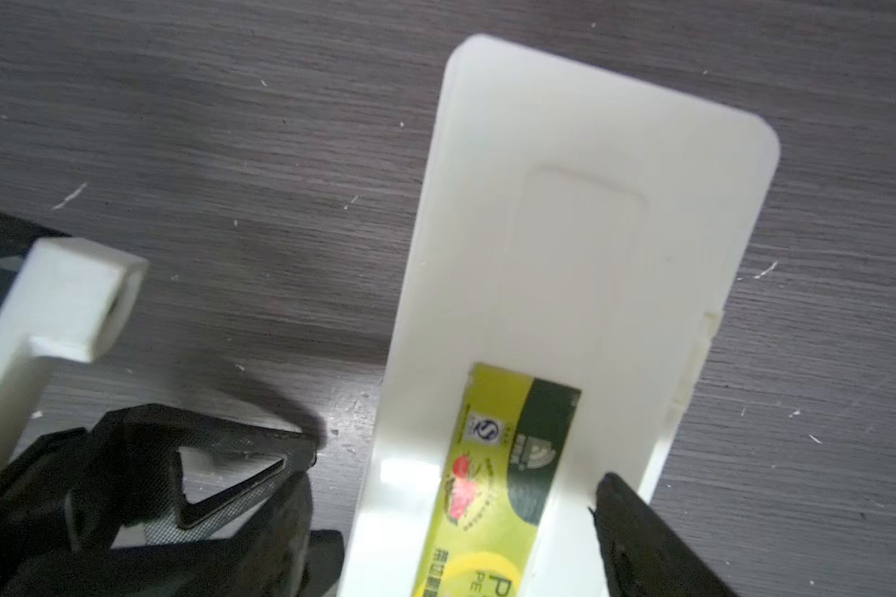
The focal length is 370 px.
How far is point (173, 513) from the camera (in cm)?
15.0
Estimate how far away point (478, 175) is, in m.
0.094
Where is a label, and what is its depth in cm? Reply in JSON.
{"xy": [516, 410], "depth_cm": 10.1}
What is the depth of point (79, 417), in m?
0.207
